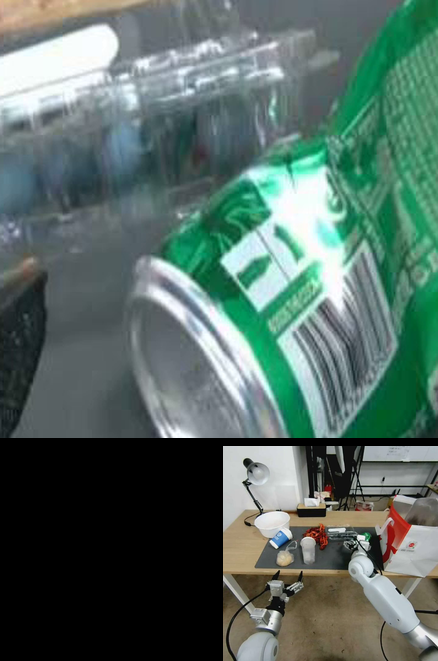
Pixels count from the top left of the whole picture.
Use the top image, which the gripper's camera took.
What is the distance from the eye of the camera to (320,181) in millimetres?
138

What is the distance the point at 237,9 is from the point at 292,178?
18.4cm

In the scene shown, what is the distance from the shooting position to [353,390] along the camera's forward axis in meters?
0.13

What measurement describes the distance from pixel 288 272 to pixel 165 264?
2.7cm

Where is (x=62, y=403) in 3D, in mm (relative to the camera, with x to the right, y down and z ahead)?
(-47, 42, 178)

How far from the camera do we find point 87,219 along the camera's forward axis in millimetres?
216

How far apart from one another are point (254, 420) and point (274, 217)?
0.112 ft

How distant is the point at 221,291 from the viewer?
0.12 metres

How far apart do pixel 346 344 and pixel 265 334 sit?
2.0 cm

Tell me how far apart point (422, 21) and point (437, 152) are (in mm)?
30

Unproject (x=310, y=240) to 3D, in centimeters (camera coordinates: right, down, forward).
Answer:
(2.1, 0.4, 13.2)

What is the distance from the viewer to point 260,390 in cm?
11.9

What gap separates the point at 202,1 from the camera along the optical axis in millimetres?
312

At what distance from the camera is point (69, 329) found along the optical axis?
19.4 centimetres

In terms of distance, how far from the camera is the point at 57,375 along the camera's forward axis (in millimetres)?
184

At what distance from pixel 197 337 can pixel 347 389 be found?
0.112 feet

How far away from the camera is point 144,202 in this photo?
0.22 meters

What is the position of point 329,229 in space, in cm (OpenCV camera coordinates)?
(2.5, 0.2, 13.4)
